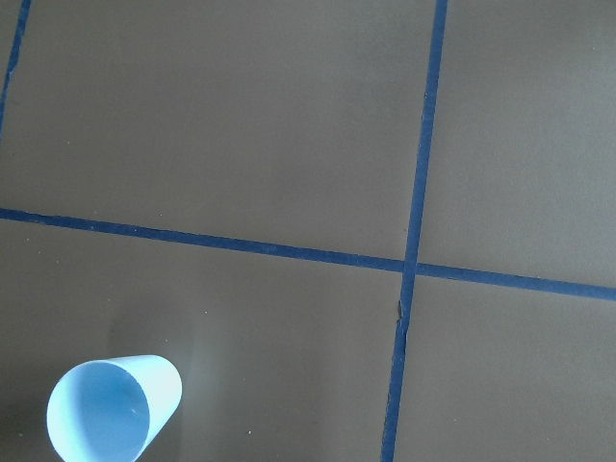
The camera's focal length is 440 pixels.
Operator: Give the depth of the spot at pixel 346,139 relative to the camera.
Options: 9 cm | 19 cm | 40 cm | 85 cm
Robot: 40 cm
Operator: Work out how far the spot at pixel 176,257 is from the camera's viewpoint.
Options: 40 cm | 26 cm
Robot: 40 cm
Operator: Identify whichever of the spot at pixel 160,182 and the spot at pixel 118,364 lies farther from the camera.
Options: the spot at pixel 160,182 | the spot at pixel 118,364
Robot: the spot at pixel 160,182
Operator: Where along the depth axis is the spot at pixel 485,70, counting from the camera?
Options: 39 cm | 59 cm | 89 cm
Robot: 39 cm
